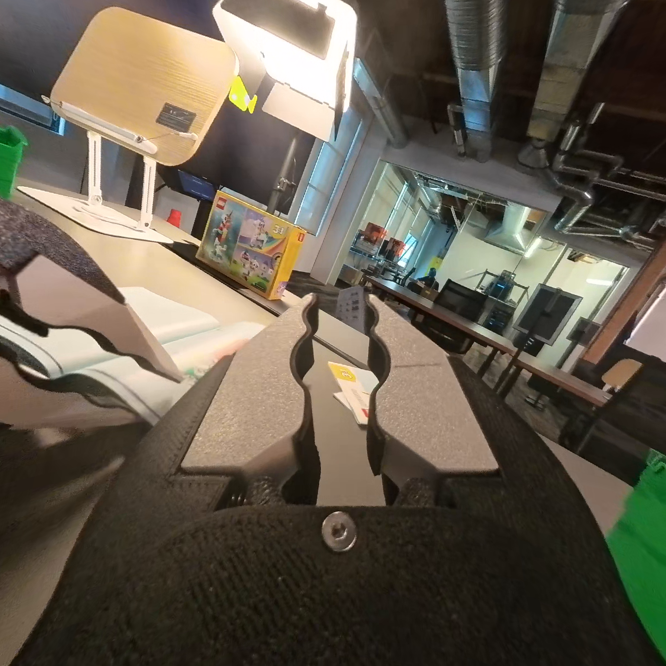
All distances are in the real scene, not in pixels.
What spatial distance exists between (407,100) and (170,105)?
502.2cm

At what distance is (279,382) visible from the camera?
8.6cm

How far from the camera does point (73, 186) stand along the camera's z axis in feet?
7.988

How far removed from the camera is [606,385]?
12.390 feet

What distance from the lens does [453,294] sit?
3103mm

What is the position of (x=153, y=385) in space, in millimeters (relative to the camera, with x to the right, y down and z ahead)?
(-123, 35, 212)

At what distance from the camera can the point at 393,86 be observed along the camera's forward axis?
4.097 meters

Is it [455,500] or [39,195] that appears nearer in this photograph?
[455,500]

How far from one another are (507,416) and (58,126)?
334.6cm

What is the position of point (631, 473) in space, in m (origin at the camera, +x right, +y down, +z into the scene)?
(1.465, 0.682, 1.441)

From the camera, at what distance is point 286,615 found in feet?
0.141

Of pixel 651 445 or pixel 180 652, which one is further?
pixel 651 445

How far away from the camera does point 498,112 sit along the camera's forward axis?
344.1 cm

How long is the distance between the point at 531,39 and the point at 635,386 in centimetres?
316.2

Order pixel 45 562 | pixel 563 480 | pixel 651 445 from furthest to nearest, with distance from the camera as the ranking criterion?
pixel 651 445, pixel 45 562, pixel 563 480

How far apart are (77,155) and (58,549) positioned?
3267mm

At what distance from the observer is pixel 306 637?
0.041 meters

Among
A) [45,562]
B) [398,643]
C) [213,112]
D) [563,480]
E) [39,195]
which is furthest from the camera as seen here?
[39,195]

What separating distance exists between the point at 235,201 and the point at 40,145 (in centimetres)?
274.8

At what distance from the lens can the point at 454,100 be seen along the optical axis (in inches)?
151.79

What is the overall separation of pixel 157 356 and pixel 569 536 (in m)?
0.198

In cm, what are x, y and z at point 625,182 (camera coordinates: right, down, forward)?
(368.3, -189.7, 358.4)
